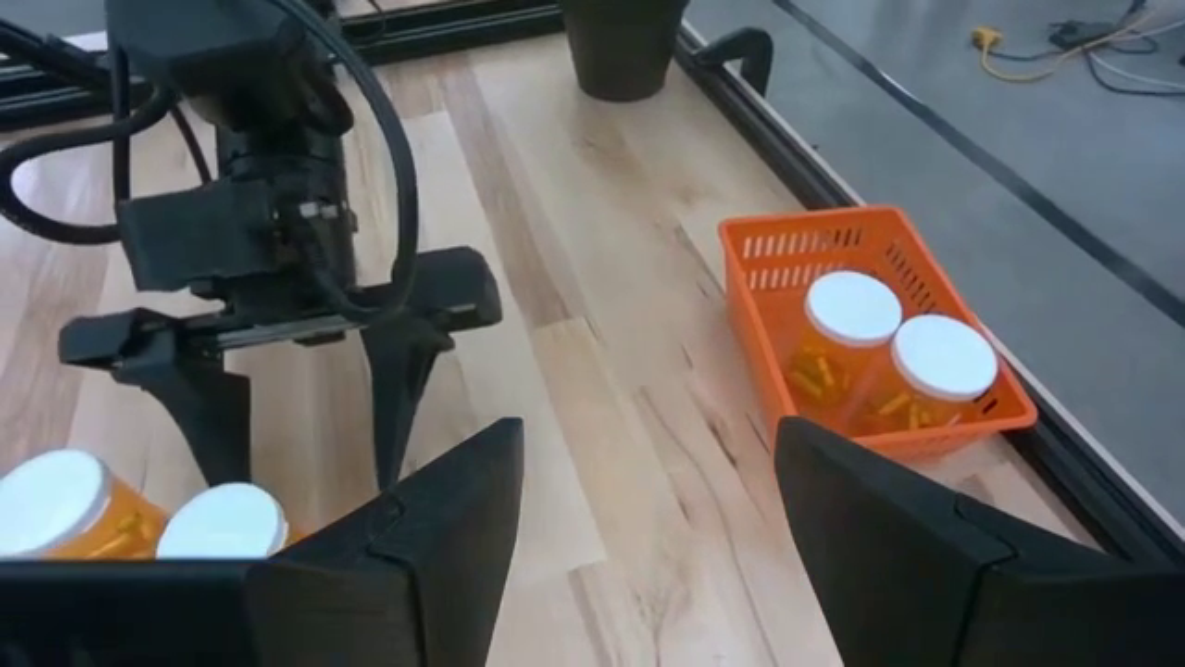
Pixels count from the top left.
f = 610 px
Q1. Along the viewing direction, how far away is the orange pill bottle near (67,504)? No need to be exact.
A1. about 239 millimetres

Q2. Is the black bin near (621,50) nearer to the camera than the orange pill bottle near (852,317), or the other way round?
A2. the orange pill bottle

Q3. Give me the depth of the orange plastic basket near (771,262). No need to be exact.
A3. about 371 millimetres

